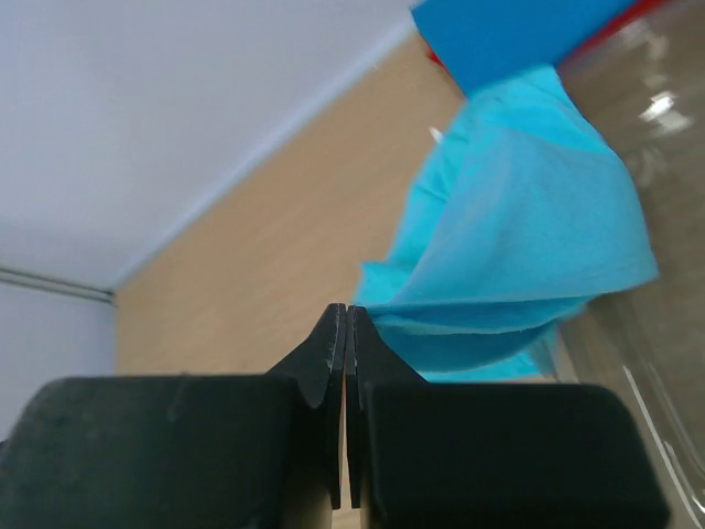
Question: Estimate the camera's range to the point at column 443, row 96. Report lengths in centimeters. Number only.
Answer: 56.6

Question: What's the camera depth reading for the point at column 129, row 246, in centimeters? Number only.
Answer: 93.1

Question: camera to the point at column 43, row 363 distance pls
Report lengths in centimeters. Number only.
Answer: 86.5

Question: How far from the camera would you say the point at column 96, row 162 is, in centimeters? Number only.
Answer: 72.4

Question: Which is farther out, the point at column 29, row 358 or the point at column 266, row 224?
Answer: point at column 29, row 358

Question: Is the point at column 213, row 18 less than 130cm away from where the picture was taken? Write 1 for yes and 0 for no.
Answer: 1

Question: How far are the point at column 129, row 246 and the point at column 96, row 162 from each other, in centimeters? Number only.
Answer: 25.2

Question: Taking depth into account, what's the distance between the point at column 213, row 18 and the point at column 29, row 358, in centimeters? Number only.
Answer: 74.5

